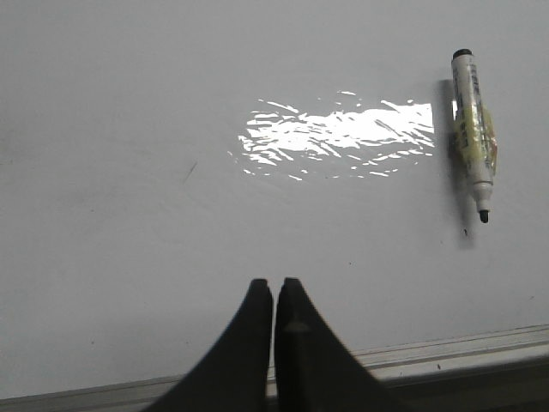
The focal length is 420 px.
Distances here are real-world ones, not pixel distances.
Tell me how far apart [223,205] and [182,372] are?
10.3cm

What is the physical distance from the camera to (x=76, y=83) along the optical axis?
310 mm

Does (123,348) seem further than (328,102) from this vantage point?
No

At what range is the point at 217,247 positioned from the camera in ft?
0.891

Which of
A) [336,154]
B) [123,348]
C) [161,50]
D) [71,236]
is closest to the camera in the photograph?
[123,348]

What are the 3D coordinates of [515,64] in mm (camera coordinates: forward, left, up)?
(335, -189, 97)

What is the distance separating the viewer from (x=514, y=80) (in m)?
0.330

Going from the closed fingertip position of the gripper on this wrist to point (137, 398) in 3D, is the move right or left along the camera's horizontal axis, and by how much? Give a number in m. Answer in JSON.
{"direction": "left", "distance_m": 0.075}

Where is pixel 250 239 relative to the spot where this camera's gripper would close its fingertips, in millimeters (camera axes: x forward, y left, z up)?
(158, 15, 0)

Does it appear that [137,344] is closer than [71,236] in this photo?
Yes

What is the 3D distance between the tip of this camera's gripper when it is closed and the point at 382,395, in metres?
0.053

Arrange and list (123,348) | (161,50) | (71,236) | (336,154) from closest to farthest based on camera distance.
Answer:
(123,348)
(71,236)
(336,154)
(161,50)

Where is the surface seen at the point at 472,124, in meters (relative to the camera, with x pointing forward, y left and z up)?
(0.288, -0.133, 0.044)

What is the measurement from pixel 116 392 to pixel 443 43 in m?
0.335

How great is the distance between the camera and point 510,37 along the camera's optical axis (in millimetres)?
344

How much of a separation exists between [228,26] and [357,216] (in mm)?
181

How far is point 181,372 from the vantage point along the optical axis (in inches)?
9.60

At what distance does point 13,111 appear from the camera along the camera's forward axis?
0.982 ft

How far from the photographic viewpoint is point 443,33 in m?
0.344

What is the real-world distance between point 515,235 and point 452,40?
161mm

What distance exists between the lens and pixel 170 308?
0.256m

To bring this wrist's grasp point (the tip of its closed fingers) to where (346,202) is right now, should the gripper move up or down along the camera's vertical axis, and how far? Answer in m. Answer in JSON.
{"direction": "up", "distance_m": 0.023}

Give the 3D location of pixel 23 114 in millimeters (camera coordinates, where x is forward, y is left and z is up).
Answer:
(298, 176, 52)

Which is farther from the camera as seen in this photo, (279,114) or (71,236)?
(279,114)

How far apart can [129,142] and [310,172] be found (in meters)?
0.128

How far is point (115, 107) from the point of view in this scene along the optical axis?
304 millimetres

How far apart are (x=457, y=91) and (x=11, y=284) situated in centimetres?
31.9
